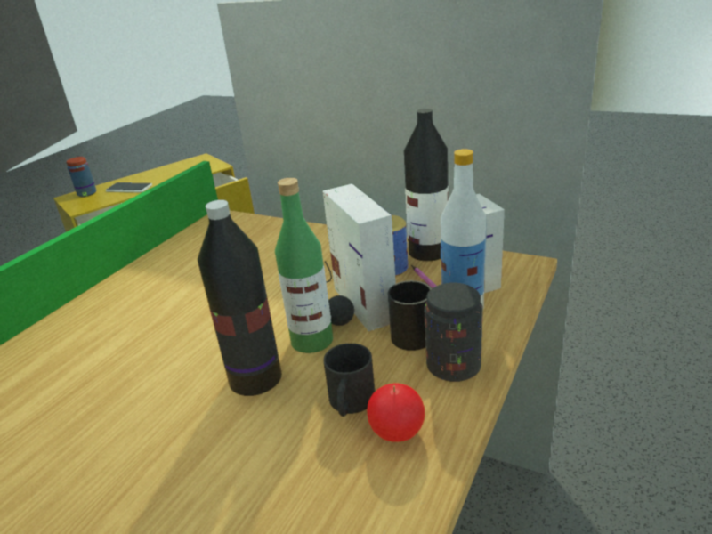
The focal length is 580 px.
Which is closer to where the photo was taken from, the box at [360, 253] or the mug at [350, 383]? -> the mug
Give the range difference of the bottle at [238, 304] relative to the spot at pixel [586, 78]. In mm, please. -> about -350 millimetres
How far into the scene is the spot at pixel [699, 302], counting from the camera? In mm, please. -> about 2452 millimetres
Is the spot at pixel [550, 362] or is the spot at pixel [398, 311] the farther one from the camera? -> the spot at pixel [550, 362]
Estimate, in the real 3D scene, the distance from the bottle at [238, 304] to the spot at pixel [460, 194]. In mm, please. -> about 398 millimetres
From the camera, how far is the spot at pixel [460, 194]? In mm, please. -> about 947 millimetres
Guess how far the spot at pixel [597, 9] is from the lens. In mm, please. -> about 1115 millimetres
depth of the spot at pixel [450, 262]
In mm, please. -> about 996 millimetres
